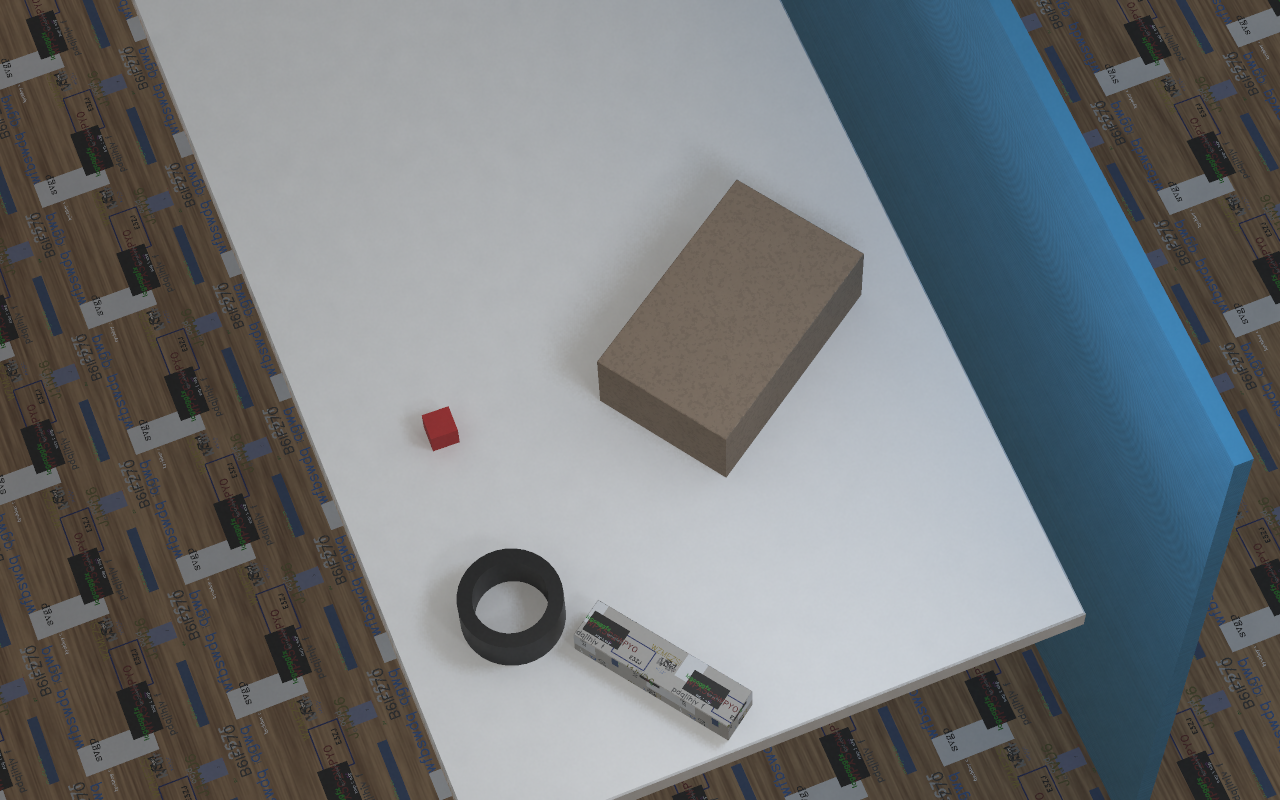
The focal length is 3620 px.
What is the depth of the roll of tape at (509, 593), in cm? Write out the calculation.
Real span ≈ 11.7 cm
Endpoints: (501, 549), (522, 664)
Span in the image = √((522 - 501)² + (664 - 549)²) = 117 px
Depth = focal length × real span / span in the image = 3620 × 11.7 / 117 = 362.0 cm
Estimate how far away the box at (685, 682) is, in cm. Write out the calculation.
Real span ≈ 18.6 cm
Endpoints: (583, 622), (743, 717)
Span in the image = √((743 - 583)² + (717 - 622)²) = 186 px
Depth = focal length × real span / span in the image = 3620 × 18.6 / 186 = 362.0 cm
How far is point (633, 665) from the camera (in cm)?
356.4
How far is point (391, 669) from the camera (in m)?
4.446
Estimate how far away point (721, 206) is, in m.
3.723
